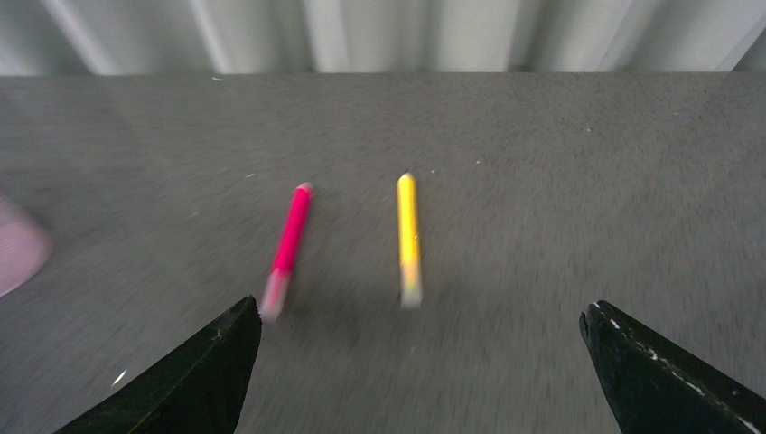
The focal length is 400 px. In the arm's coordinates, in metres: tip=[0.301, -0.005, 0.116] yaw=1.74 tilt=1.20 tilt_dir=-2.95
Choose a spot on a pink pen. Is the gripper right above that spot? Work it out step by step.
Pink pen: pixel (277, 282)
Going straight down, the gripper lands: below the image
Gap right in the image ≈ -0.105 m
Gap up in the image ≈ 0.114 m
Image right, in the arm's axes = (cos(yaw), sin(yaw)) = (cos(1.74), sin(1.74)) = (-0.168, 0.986)
Image up, in the arm's axes = (-sin(yaw), cos(yaw)) = (-0.986, -0.168)
Move = gap right * image right + gap up * image up = -0.105 * (-0.168, 0.986) + 0.114 * (-0.986, -0.168) = (-0.095, -0.123) m
New position = tip + move = (0.301, -0.005) + (-0.095, -0.123) = (0.206, -0.128) m
Distance to move = sqrt((-0.095)^2 + (-0.123)^2) = 0.155 m
Lined up (within 0.02 m)? 0.155 >= 0.02, so no
